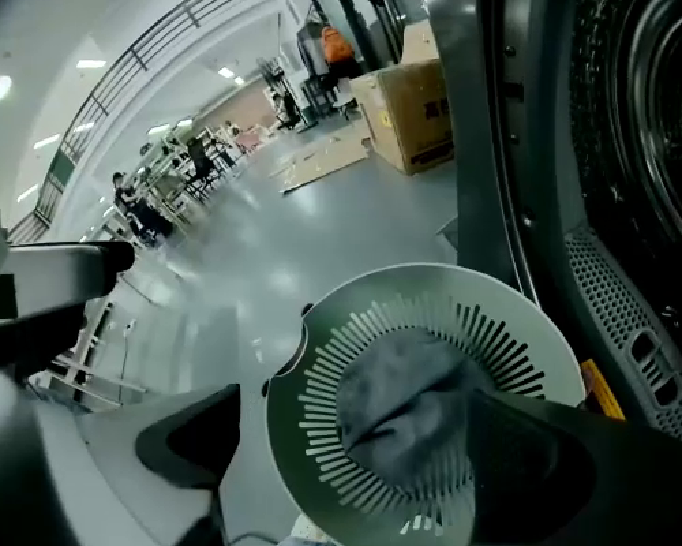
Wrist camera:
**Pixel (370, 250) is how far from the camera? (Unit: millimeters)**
725 mm

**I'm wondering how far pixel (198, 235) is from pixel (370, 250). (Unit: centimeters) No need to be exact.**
199 cm

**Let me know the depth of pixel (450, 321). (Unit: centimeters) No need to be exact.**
32 cm

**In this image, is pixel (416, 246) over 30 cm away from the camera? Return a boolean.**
true

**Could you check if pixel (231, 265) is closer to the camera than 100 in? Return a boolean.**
true

